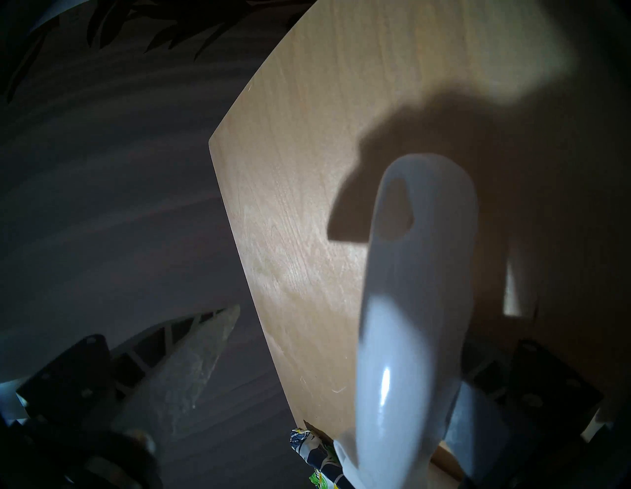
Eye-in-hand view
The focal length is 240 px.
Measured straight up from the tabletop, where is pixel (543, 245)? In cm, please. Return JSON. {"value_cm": 0.0}
